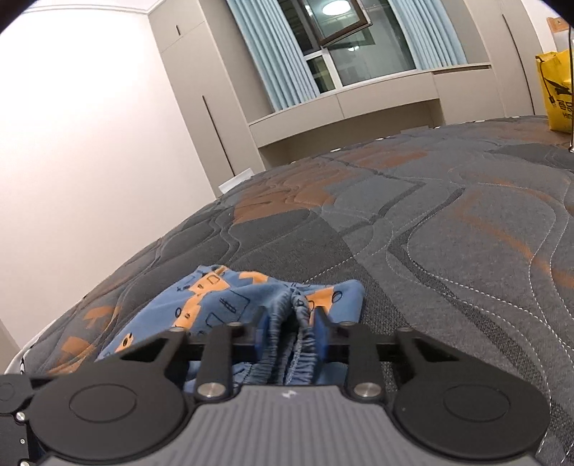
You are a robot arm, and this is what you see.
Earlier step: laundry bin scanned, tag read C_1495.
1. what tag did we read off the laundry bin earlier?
C_1495
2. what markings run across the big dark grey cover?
wavy stitched lines with orange-brown patches
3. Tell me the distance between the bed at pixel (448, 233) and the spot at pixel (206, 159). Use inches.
~85.0 inches
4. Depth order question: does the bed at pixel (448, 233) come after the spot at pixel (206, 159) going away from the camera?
Nope
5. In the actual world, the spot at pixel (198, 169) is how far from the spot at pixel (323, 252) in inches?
~81.4 inches
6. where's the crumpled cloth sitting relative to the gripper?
It's on the bed, right in front of the gripper's jaws.
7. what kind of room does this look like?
It looks like a bedroom with pale built-in cabinets and a curtained window.
